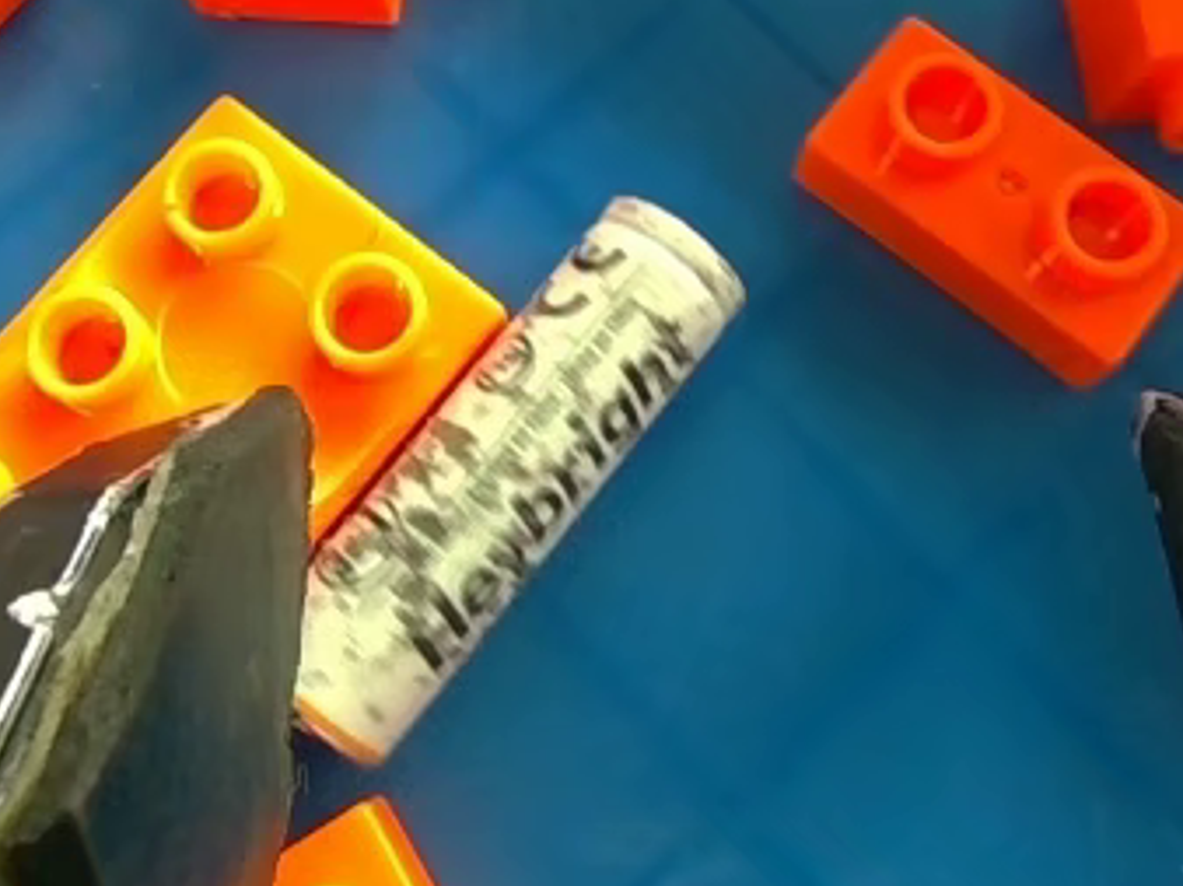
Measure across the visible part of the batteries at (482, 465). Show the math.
True size ≈ 1.4 cm
Endpoints: (427, 421), (564, 531)
Size in pixels = √((564 − 427)² + (531 − 421)²) = 176 px
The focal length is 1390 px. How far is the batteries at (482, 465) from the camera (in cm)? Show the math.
Distance from the camera = focal length × true size ÷ size in pixels = 1390 × 1.4 ÷ 176 = 11.1 cm
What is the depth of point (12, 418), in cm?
10.9
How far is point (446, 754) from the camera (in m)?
0.110
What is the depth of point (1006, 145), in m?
0.112
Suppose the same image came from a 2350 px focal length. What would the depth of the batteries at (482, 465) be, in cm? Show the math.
Distance from the camera = focal length × true size ÷ size in pixels = 2350 × 1.4 ÷ 176 = 18.7 cm
